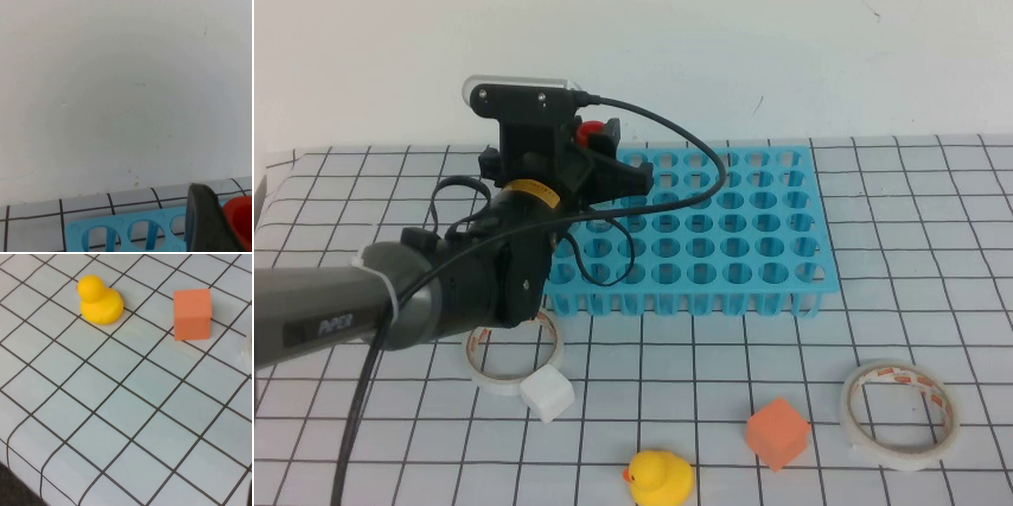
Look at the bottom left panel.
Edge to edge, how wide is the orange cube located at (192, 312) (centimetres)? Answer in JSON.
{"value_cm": 3.5}

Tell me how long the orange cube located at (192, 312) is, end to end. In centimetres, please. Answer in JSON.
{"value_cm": 5.0}

